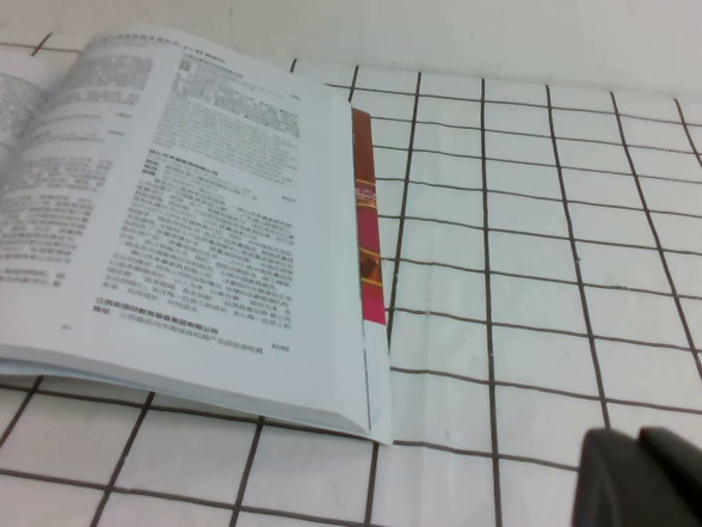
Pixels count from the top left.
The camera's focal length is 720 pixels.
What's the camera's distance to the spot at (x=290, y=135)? roughly 44.8 centimetres
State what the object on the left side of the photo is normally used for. It is normally used for reading.
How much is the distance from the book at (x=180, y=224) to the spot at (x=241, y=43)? roughly 29.4 centimetres
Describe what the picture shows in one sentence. An open book with printed text lies on a white surface with a dark grid pattern, and part of a dark object, likely the gripper, shows in the bottom right corner.
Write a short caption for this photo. Open book on a grid-patterned surface
